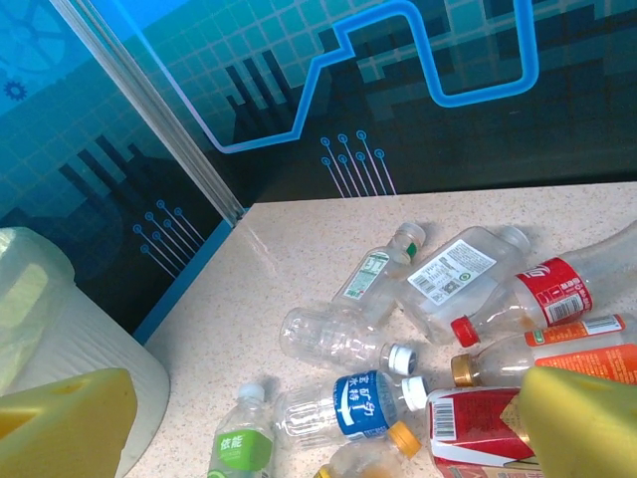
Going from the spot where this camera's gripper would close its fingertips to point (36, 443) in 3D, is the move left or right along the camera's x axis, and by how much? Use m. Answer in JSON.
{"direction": "left", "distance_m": 0.048}

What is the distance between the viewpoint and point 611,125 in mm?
460

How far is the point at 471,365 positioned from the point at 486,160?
324mm

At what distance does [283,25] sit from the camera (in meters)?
0.556

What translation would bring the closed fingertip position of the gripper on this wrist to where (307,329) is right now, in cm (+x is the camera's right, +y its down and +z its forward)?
(-1.7, 6.8, 37.1)

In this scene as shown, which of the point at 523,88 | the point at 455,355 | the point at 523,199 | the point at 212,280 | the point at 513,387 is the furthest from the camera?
the point at 212,280

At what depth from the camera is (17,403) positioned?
0.236ft

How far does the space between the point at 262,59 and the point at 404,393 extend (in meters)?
0.525

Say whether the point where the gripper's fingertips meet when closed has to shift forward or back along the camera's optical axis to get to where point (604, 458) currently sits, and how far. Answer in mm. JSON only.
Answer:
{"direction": "back", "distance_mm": 25}

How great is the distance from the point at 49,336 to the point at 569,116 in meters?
0.662

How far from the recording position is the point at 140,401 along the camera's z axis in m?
0.529

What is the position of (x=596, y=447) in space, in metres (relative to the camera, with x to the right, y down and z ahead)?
(0.050, 0.037, 0.069)

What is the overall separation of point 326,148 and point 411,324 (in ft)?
1.154

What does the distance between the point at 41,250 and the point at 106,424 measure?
1.584 ft

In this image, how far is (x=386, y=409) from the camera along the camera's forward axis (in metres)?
0.369

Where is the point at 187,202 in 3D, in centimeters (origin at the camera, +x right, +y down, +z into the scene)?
(-29.6, -9.0, 86.9)

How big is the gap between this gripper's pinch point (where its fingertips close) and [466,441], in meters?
0.271

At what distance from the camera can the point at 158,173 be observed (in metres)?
0.813

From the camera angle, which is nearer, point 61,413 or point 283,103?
point 61,413

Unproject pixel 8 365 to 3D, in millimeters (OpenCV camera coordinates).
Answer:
(-313, 124, 387)

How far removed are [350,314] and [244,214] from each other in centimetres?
54.7

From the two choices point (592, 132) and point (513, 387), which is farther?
point (592, 132)

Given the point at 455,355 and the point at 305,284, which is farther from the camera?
the point at 305,284

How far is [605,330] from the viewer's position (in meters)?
0.318

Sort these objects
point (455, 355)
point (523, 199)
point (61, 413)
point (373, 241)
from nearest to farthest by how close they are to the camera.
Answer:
1. point (61, 413)
2. point (455, 355)
3. point (523, 199)
4. point (373, 241)

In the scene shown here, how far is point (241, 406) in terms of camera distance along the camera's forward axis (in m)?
0.460

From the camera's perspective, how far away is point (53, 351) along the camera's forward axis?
1.411 ft
